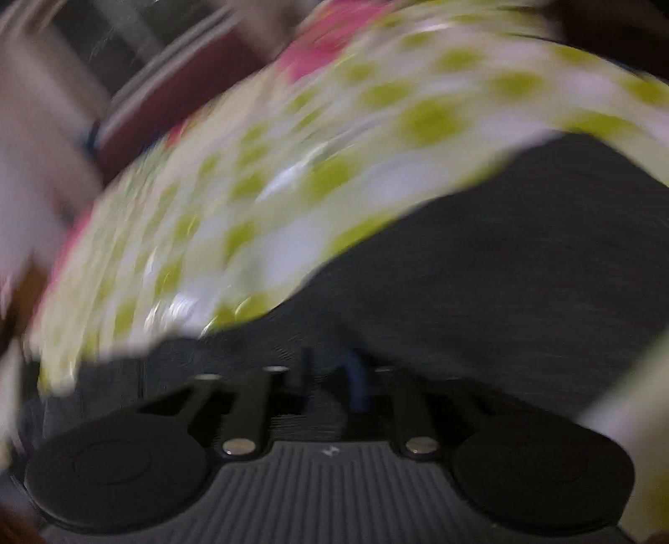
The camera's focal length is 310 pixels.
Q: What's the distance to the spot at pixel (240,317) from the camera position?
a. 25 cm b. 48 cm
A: a
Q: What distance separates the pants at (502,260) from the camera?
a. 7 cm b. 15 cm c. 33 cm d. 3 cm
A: b
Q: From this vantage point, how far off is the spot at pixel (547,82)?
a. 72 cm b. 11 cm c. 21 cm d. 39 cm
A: c
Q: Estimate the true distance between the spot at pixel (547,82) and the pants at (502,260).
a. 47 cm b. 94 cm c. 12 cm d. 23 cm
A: d
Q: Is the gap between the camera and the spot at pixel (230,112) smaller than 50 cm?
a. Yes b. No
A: b
